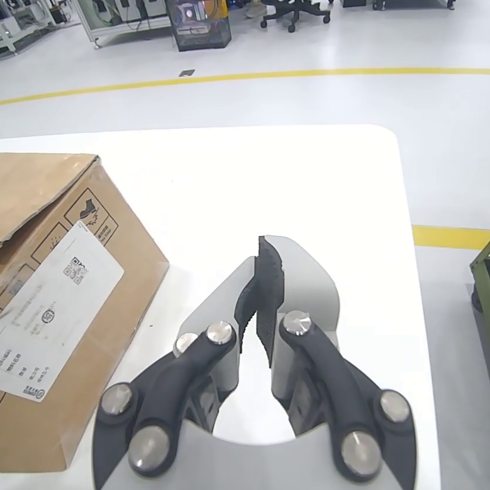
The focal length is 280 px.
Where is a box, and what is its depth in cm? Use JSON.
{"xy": [31, 274], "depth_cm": 19.2}
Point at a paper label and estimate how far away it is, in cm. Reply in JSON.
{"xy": [26, 347], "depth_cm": 19.6}
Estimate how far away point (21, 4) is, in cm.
330.4
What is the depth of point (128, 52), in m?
2.590
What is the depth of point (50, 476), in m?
0.239
